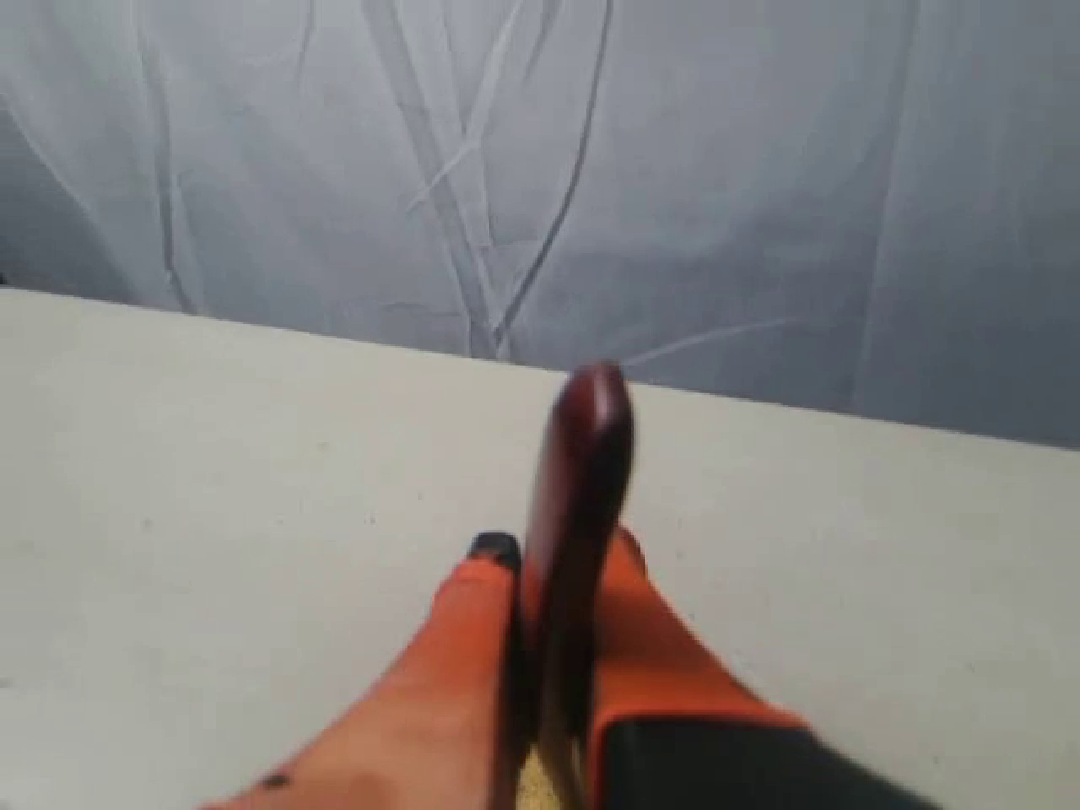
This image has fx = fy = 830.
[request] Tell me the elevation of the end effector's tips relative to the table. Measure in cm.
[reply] 16.3
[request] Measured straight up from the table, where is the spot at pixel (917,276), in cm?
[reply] 1.5
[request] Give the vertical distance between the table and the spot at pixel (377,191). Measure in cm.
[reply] 3.1
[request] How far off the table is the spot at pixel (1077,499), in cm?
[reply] 0.0
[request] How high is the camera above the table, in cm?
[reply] 26.2
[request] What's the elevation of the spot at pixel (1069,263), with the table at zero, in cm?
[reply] 3.3
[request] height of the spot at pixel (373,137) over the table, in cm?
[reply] 6.9
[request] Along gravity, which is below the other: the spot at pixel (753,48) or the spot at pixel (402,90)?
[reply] spot at pixel (402,90)
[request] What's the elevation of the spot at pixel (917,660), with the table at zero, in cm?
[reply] 0.0
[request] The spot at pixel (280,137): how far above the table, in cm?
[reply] 6.4
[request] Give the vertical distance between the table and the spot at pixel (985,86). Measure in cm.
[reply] 12.1
